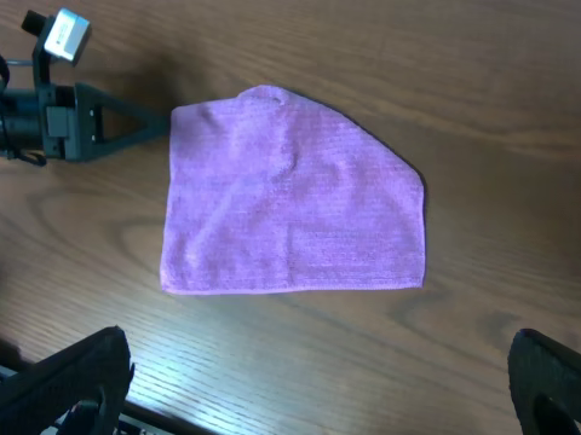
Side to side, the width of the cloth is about 28.5 centimeters.
